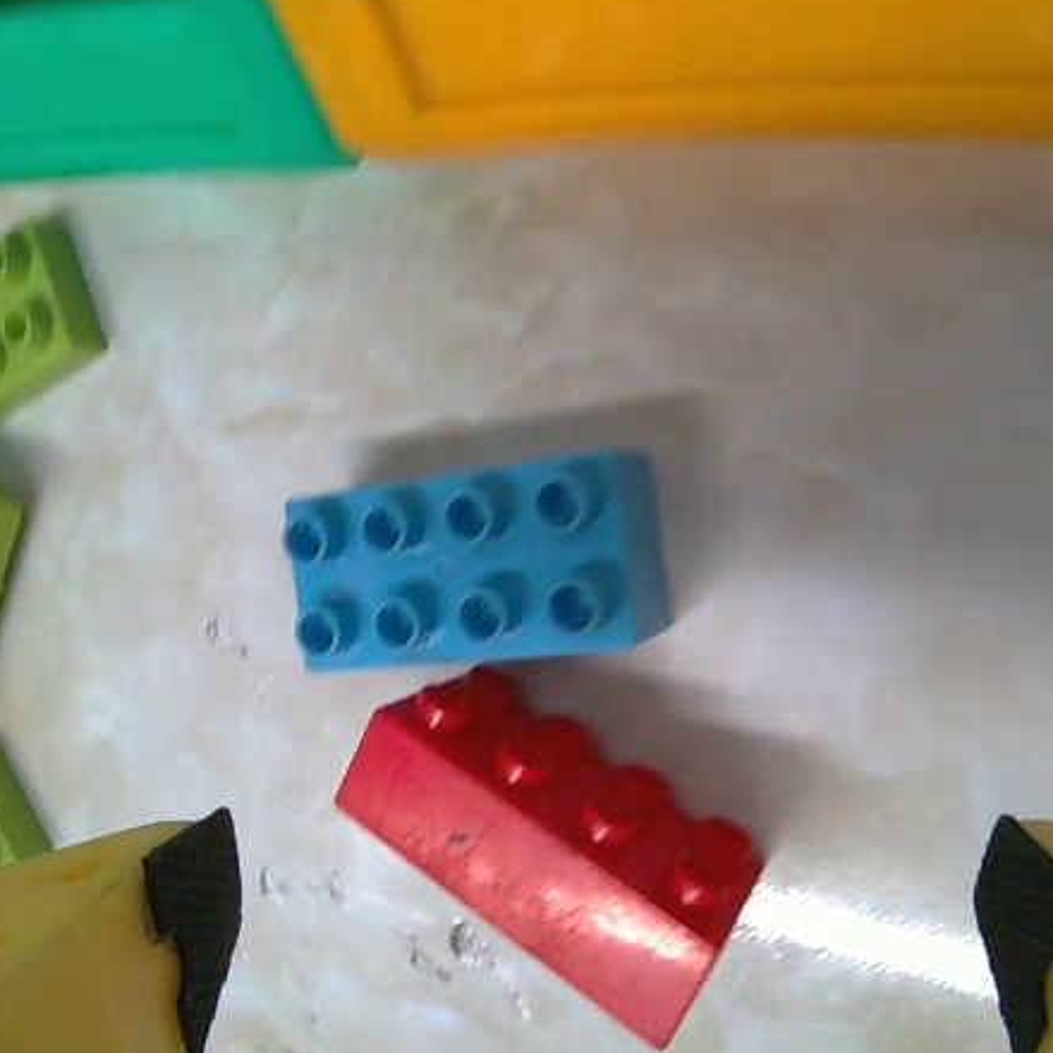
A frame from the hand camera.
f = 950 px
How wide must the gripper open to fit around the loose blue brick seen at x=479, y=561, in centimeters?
Width-wise, the loose blue brick seen at x=479, y=561 comes in at 3.2 cm.
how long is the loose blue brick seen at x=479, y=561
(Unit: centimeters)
Along its longest axis, the loose blue brick seen at x=479, y=561 measures 6.6 cm.
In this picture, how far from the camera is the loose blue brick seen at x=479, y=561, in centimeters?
The camera sees the loose blue brick seen at x=479, y=561 at a depth of 15.5 cm.
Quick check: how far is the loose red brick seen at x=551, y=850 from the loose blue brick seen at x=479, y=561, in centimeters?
Measured in 3D, the distance from the loose red brick seen at x=551, y=850 to the loose blue brick seen at x=479, y=561 is 4.7 cm.
